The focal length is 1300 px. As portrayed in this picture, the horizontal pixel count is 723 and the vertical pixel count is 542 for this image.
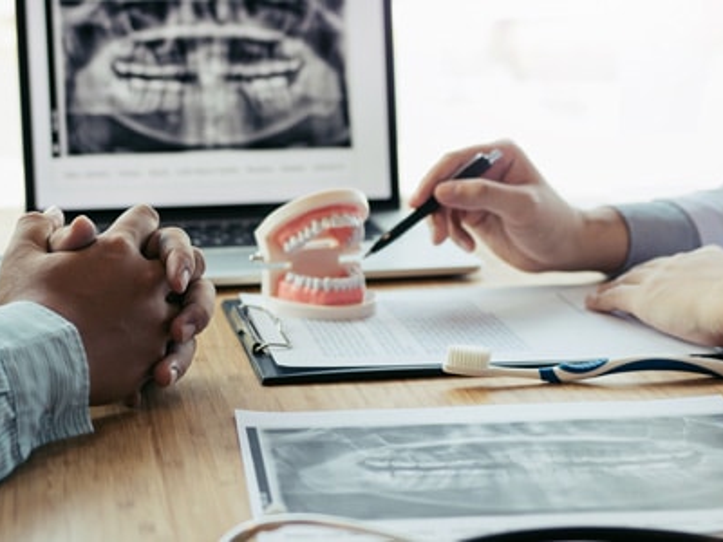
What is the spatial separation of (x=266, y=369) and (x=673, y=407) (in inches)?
11.7

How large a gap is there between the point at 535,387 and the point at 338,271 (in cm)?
29

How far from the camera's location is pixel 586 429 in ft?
2.82

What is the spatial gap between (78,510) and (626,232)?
0.76 metres

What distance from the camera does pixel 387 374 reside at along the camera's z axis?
3.21 feet

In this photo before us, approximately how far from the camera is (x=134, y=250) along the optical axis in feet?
3.15

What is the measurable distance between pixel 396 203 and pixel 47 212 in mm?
641

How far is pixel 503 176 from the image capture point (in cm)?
136

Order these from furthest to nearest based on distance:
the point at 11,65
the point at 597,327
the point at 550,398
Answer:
1. the point at 11,65
2. the point at 597,327
3. the point at 550,398

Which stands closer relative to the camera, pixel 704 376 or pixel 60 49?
pixel 704 376

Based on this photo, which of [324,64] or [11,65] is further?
[11,65]

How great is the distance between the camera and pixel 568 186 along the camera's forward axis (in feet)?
10.6

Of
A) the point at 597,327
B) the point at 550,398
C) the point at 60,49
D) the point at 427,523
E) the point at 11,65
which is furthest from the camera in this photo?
the point at 11,65

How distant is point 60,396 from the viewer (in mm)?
832

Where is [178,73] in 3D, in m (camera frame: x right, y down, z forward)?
(-0.22, -0.24, 1.56)

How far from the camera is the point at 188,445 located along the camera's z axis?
2.72 feet

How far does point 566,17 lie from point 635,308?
8.14 ft

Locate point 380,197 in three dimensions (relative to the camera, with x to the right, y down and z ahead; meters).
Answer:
(0.02, -0.09, 1.60)

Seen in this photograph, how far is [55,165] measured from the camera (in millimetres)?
1519

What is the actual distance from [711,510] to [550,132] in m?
2.94

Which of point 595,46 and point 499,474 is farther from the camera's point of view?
point 595,46

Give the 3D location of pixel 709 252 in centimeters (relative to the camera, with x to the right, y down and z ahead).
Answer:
(31, -2, 117)

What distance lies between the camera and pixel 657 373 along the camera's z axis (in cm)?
100
